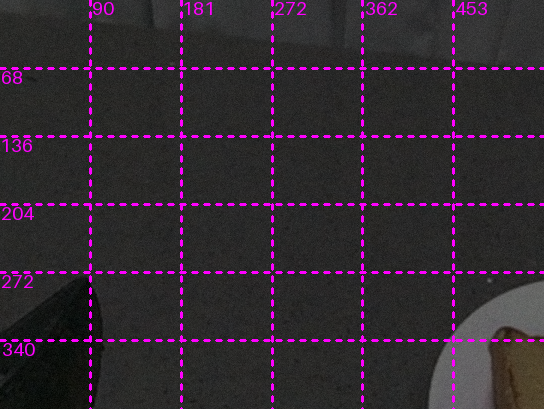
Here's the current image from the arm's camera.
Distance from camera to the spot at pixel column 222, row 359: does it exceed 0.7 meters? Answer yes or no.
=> No
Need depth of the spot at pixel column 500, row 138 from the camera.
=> 0.620 meters
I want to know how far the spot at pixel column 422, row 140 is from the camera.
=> 0.616 meters
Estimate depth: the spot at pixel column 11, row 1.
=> 0.804 meters
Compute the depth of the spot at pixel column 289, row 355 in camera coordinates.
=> 0.437 meters
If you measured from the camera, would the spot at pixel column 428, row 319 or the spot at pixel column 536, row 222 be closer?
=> The spot at pixel column 428, row 319
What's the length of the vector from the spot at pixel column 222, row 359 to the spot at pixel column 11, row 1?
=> 0.517 meters
